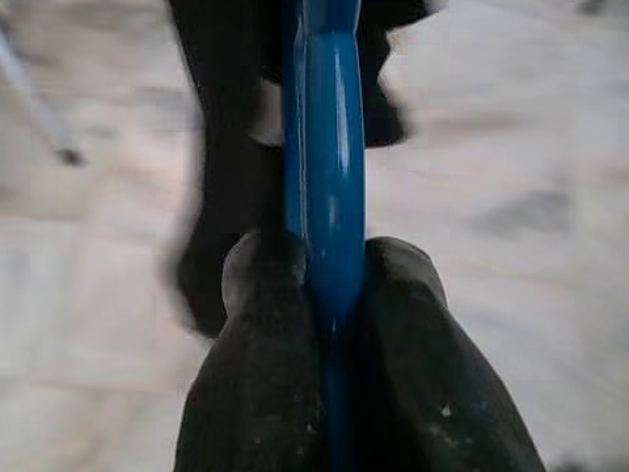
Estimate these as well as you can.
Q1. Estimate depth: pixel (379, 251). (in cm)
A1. 8.7 cm

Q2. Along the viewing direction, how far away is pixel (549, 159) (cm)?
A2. 98.1 cm

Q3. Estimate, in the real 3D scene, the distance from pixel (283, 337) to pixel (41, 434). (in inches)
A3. 34.3 in

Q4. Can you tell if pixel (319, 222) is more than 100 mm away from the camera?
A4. no

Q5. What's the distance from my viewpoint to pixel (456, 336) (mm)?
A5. 66 mm

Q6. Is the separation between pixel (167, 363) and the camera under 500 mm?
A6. no

